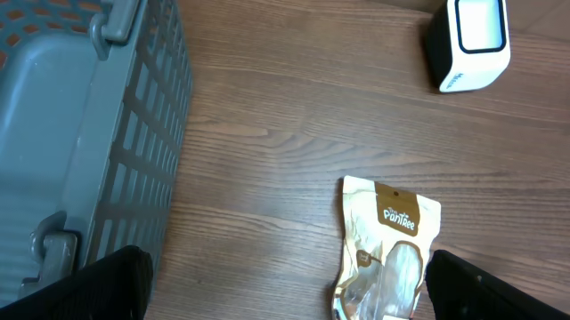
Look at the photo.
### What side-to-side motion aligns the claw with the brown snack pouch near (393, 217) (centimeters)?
Right: 13.7 cm.

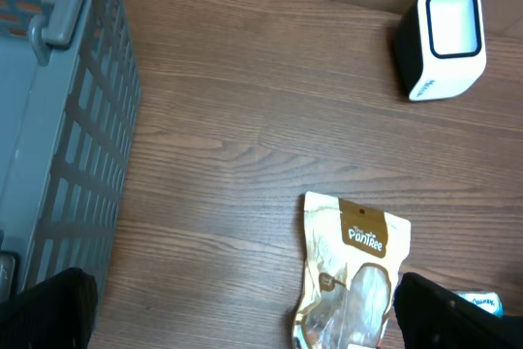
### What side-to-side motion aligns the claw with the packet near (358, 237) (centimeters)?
Right: 13.7 cm.

